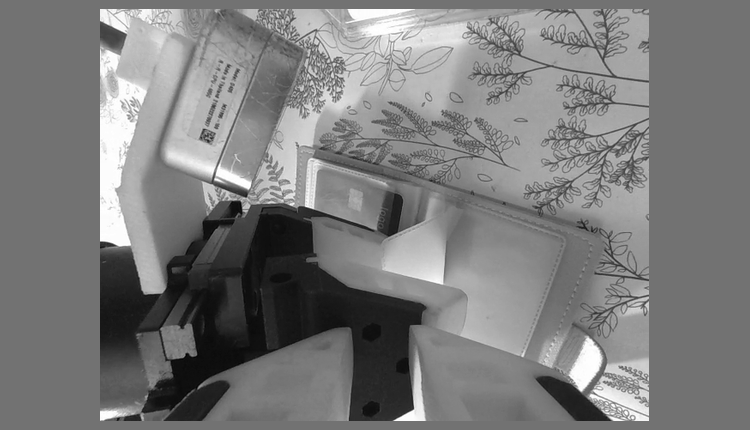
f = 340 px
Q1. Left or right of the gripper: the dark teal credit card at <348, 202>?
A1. left

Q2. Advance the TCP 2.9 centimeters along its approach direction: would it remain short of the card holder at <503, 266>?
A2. yep

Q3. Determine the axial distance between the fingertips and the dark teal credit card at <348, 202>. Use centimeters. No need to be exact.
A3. 11 centimeters

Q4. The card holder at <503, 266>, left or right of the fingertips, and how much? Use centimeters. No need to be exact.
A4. right: 6 centimeters

